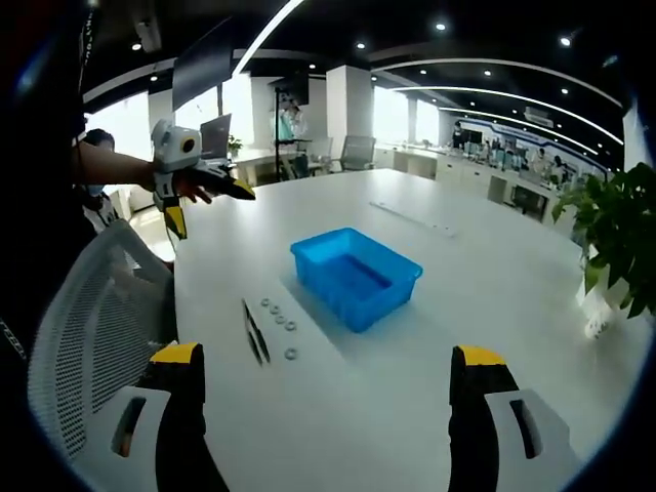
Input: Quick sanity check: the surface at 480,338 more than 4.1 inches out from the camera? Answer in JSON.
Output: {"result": true}
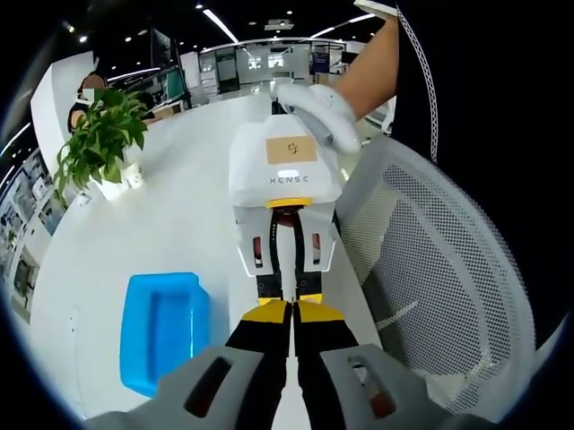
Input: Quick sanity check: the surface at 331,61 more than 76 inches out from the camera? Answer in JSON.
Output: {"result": true}
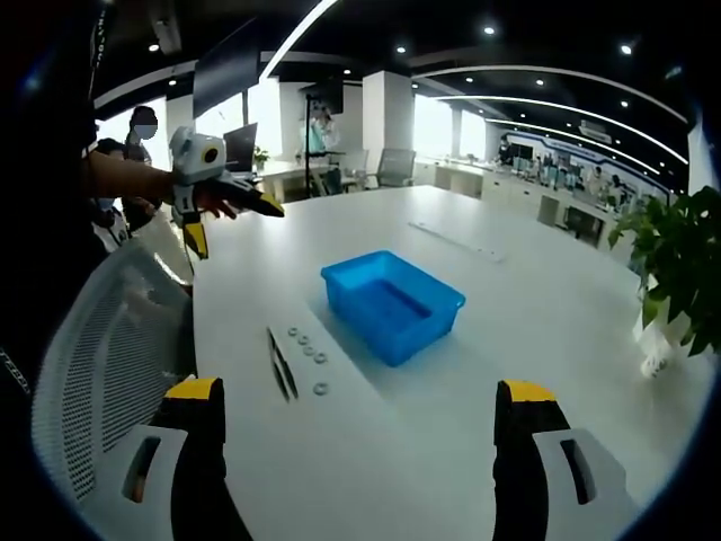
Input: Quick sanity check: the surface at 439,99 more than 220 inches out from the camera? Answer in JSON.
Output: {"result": false}
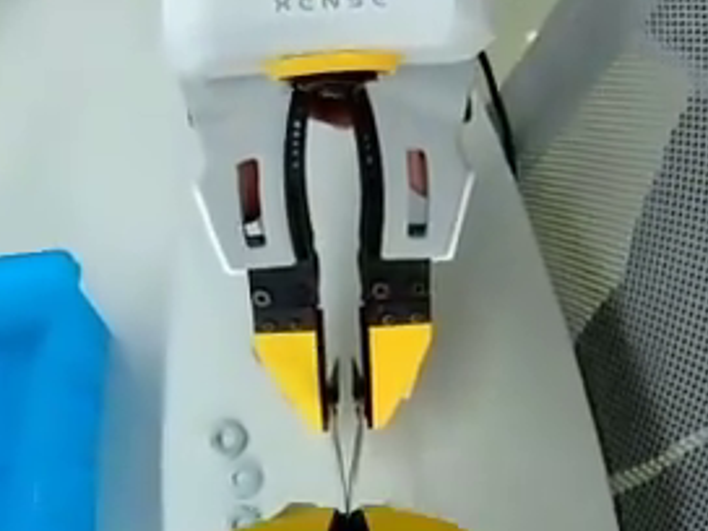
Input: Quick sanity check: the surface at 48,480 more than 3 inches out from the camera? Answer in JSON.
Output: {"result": true}
